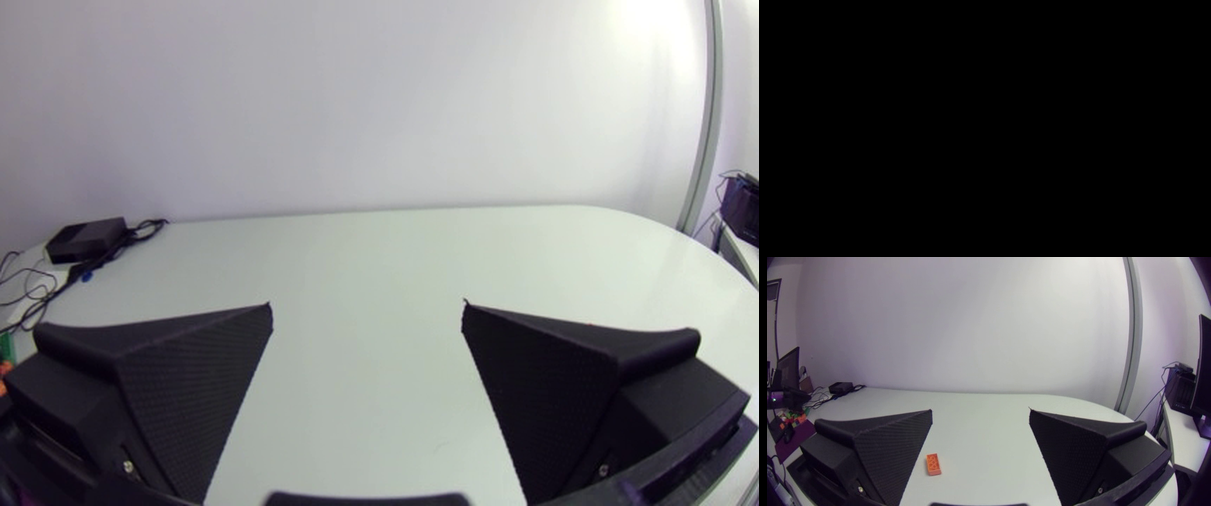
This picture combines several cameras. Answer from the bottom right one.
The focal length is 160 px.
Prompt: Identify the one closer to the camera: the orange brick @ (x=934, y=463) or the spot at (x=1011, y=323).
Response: orange brick @ (x=934, y=463)

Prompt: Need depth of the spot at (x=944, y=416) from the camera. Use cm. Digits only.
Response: 60

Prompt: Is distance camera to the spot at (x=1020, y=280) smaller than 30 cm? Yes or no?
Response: no

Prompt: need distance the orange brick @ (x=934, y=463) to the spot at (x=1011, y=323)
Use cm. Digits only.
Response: 63

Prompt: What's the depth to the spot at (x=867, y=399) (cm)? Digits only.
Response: 74

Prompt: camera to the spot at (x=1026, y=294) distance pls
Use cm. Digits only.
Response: 64

